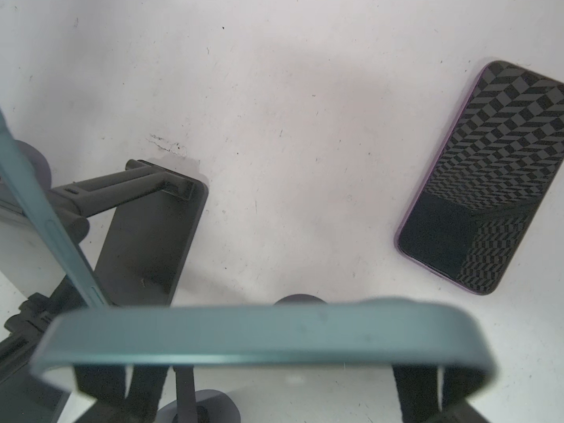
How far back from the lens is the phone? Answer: Roughly 18.5 centimeters.
